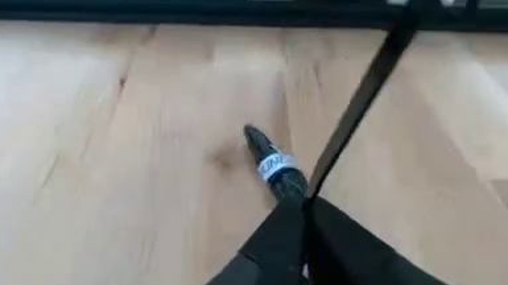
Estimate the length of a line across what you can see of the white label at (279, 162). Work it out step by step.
Real span: about 1.8 cm
Opposite edges: (258, 172), (293, 157)
Span in the image = sqrt((293 - 258)^2 + (172 - 157)^2) = 38 px
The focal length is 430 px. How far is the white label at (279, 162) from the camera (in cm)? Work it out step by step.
Distance from the camera = focal length * real span / span in the image = 430 * 1.8 / 38 = 20.4 cm
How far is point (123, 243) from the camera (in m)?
0.160
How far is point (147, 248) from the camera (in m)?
0.159
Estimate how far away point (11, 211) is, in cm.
17.1
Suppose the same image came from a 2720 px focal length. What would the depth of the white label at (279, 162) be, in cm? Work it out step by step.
Distance from the camera = focal length * real span / span in the image = 2720 * 1.8 / 38 = 128.8 cm
